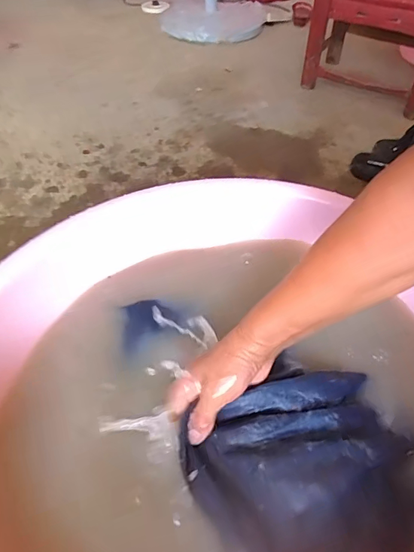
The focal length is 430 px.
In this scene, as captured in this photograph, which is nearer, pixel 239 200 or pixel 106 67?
pixel 239 200

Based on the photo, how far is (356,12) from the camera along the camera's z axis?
103.6cm

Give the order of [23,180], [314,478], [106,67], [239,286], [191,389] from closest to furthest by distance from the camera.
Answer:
[314,478]
[191,389]
[239,286]
[23,180]
[106,67]

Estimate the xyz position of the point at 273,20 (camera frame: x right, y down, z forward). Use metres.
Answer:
(0.267, -1.042, 1.591)

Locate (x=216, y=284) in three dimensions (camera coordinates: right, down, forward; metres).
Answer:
(0.015, 0.008, 0.581)

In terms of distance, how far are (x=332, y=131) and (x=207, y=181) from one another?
656mm

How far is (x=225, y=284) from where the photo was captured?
1.904 feet

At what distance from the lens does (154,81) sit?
135.4 cm

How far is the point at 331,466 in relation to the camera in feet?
1.29

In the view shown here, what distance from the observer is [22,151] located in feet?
3.39

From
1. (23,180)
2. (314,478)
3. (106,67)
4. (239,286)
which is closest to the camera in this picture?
(314,478)

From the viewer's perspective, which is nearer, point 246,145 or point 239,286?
point 239,286

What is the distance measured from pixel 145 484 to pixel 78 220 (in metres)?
0.31

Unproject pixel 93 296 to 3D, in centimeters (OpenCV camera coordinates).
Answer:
(-14.1, 2.2, 56.5)

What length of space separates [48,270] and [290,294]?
1.002 ft

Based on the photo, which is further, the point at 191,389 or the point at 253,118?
the point at 253,118

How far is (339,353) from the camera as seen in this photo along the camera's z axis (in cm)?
50.1

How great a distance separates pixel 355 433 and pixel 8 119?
1131mm

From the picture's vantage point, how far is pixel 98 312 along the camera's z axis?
548 mm

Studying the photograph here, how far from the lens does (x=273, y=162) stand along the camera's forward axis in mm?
983

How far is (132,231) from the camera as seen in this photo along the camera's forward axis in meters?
0.59

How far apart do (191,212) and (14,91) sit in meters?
0.92

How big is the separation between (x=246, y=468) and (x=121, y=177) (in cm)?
70.1
